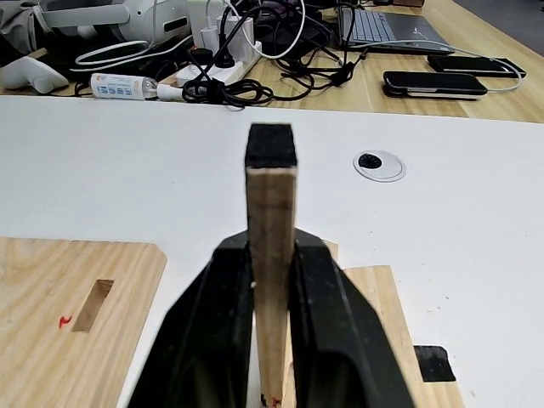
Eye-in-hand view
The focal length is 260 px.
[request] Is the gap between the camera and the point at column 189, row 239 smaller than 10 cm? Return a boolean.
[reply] False
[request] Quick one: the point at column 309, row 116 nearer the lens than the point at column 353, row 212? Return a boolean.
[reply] False
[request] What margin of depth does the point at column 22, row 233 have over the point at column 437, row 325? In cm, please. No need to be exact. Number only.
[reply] 6
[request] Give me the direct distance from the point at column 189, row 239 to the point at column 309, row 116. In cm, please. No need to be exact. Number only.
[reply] 26
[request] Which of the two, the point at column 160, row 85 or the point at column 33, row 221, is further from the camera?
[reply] point at column 160, row 85
